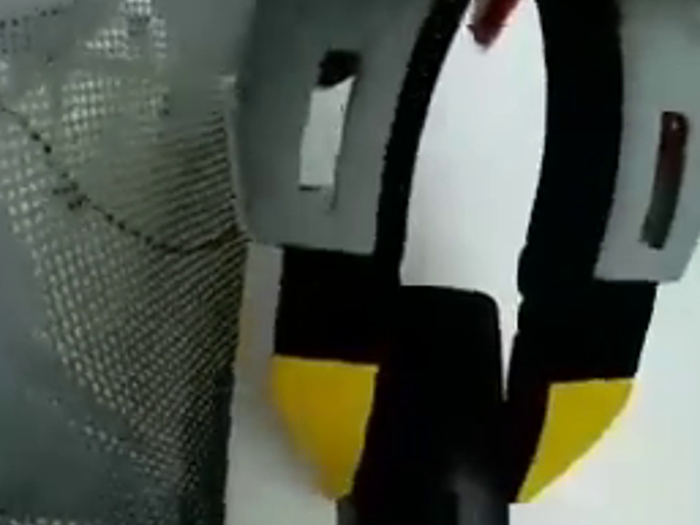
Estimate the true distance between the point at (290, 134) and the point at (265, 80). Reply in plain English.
Just about 10 mm.

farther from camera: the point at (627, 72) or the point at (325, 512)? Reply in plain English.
It's the point at (325, 512).

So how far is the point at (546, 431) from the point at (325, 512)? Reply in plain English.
63 mm

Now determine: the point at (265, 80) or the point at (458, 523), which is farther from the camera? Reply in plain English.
I'd go with the point at (458, 523).

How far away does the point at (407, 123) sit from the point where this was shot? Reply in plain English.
93 mm or so.

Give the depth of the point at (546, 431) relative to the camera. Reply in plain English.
Close to 112 mm.

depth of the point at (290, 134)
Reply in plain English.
Roughly 90 mm.

